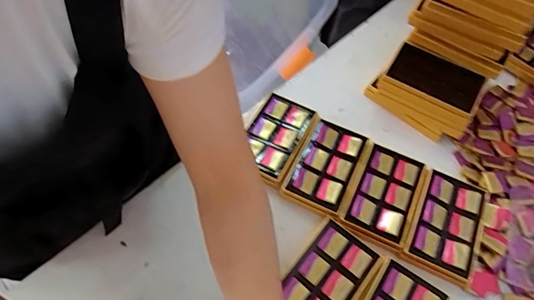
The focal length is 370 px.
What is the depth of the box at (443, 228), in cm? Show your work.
Edge pixels: (464, 182), (435, 274)
Physical size ≈ 15.5 cm
Apparent size = √((464 - 435)² + (274 - 182)²) = 96 px
Depth = focal length · physical size / apparent size = 370 · 15.5 / 96 = 59.7 cm
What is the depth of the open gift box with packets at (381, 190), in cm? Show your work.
Edge pixels: (401, 154), (367, 236)
Physical size ≈ 15.0 cm
Apparent size = √((401 - 367)² + (236 - 154)²) = 89 px
Depth = focal length · physical size / apparent size = 370 · 15.0 / 89 = 62.4 cm
